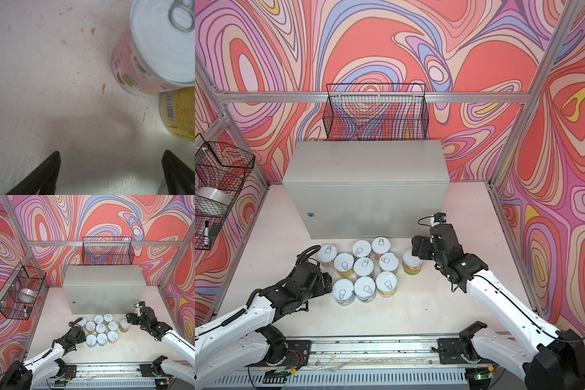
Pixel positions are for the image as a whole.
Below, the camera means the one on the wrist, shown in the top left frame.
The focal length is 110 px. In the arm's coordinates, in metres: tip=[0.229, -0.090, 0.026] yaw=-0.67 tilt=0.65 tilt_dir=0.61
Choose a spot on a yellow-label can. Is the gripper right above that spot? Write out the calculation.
Yellow-label can: pixel (190, 118)
Where the gripper would land: (105, 150)
Offset right in the image ≈ 0.070 m
Offset up in the image ≈ 0.031 m
Image right, in the arm's axes = (cos(yaw), sin(yaw)) = (cos(-0.67), sin(-0.67)) = (0.784, -0.621)
Image up, in the arm's axes = (-sin(yaw), cos(yaw)) = (0.621, 0.784)
Move = offset right * image right + offset up * image up = 0.070 * (0.784, -0.621) + 0.031 * (0.621, 0.784) = (0.074, -0.019) m
Target = tip + move = (0.229, -0.090) + (0.074, -0.019) = (0.303, -0.109) m
Distance to move = sqrt(0.074^2 + (-0.019)^2) = 0.076 m
Lined up (within 0.02 m)? 0.076 >= 0.02, so no
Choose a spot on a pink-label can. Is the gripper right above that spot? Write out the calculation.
Pink-label can: pixel (130, 70)
Where the gripper would land: (105, 150)
Offset right in the image ≈ 0.014 m
Offset up in the image ≈ 0.068 m
Image right, in the arm's axes = (cos(yaw), sin(yaw)) = (cos(-0.67), sin(-0.67)) = (0.784, -0.621)
Image up, in the arm's axes = (-sin(yaw), cos(yaw)) = (0.621, 0.784)
Move = offset right * image right + offset up * image up = 0.014 * (0.784, -0.621) + 0.068 * (0.621, 0.784) = (0.053, 0.045) m
Target = tip + move = (0.229, -0.090) + (0.053, 0.045) = (0.282, -0.045) m
Distance to move = sqrt(0.053^2 + 0.045^2) = 0.070 m
Lined up (within 0.02 m)? 0.070 >= 0.02, so no
